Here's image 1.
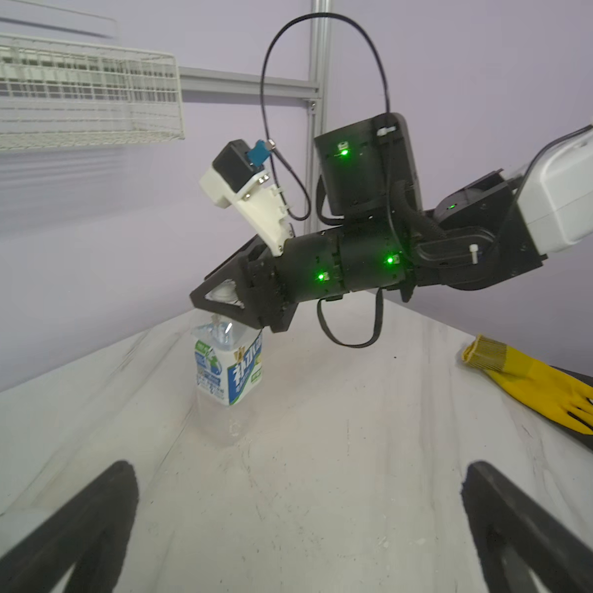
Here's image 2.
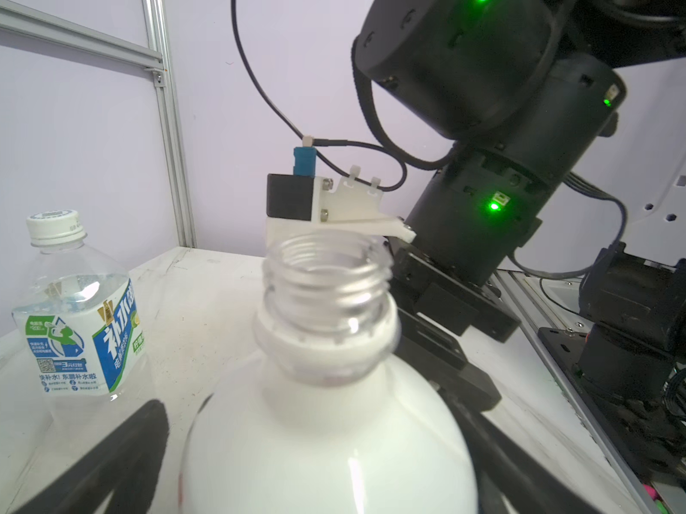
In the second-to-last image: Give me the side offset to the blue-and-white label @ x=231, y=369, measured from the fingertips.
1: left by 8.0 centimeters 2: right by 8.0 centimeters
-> 1
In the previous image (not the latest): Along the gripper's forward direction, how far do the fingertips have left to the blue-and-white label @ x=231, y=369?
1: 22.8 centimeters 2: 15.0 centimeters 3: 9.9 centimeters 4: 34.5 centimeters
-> 1
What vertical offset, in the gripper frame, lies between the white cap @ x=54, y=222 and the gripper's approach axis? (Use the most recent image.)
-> Up by 1.5 centimeters
